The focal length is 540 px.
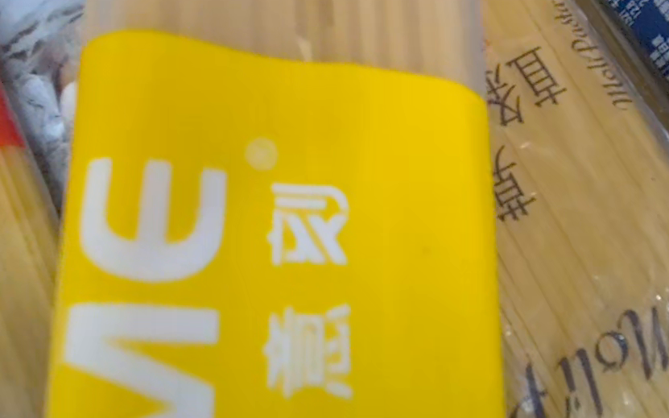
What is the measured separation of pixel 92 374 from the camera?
0.172 feet

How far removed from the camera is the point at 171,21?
0.064 metres

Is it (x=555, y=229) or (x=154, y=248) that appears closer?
(x=154, y=248)

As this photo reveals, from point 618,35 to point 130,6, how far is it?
0.453ft

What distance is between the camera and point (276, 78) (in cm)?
6.6

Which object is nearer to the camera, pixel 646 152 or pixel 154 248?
pixel 154 248

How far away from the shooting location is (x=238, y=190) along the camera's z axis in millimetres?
61

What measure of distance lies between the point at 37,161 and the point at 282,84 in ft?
0.526

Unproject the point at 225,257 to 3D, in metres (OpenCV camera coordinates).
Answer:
(-0.012, 0.005, 0.058)

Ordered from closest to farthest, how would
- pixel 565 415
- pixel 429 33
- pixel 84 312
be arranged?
pixel 84 312 < pixel 429 33 < pixel 565 415

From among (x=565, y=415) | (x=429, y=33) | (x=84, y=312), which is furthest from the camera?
(x=565, y=415)

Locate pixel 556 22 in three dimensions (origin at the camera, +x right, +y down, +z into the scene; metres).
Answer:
(0.053, -0.042, 0.129)

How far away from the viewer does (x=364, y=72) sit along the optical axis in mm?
70

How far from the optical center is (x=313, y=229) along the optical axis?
6.2cm

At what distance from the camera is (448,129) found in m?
0.071

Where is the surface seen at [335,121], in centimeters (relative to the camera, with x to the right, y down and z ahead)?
(0.0, -1.0, 6.7)

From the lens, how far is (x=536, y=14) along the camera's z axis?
0.129 meters

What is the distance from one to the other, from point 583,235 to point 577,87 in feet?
0.107

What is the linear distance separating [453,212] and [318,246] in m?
0.018

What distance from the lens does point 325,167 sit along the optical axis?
65 millimetres

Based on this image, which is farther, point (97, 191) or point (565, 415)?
point (565, 415)
